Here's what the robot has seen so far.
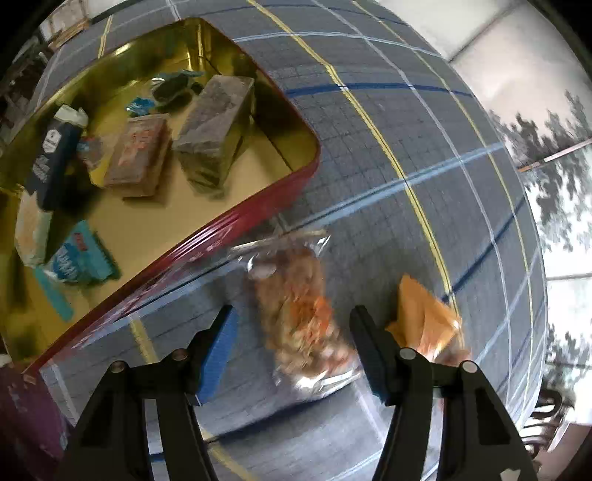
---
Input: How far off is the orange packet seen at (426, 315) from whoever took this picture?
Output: 13.0 centimetres.
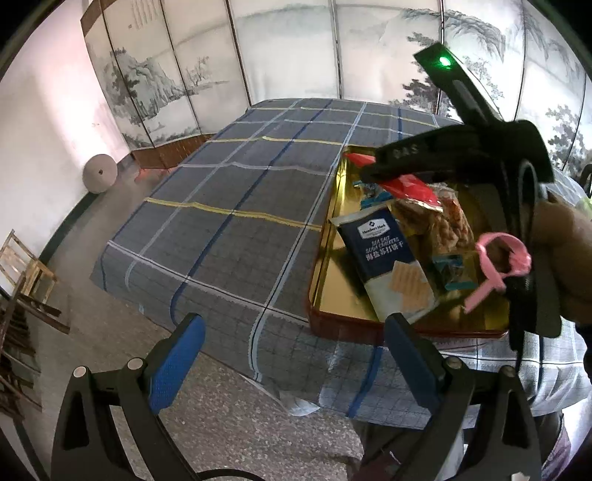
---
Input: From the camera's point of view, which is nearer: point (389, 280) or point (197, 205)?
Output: Point (389, 280).
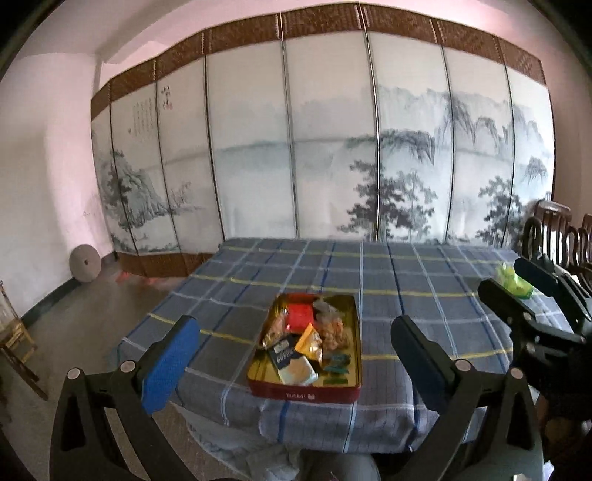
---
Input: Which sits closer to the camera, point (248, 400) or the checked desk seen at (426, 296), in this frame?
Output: Point (248, 400).
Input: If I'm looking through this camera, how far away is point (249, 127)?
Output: 118.2 centimetres.
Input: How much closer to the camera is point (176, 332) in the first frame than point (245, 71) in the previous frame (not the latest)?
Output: 79.6 centimetres.
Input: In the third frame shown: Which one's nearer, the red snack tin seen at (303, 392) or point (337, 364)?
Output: The red snack tin seen at (303, 392).
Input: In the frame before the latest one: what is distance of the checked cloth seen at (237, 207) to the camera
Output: 29.9 centimetres.
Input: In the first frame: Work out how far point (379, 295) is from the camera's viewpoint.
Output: 14.9 centimetres.
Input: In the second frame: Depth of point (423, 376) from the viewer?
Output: 6.5 centimetres.
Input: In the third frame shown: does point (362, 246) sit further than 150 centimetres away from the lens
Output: No.
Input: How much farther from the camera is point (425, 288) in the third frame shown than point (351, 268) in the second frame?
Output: 32.4 centimetres.
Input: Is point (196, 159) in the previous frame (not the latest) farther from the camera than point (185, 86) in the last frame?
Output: No.
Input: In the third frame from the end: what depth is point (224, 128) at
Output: 10.1 centimetres.
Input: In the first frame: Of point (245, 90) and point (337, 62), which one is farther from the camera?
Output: Point (337, 62).
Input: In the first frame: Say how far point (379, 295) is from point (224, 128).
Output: 14.2 centimetres.
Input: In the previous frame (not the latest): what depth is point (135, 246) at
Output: 28.1 centimetres.
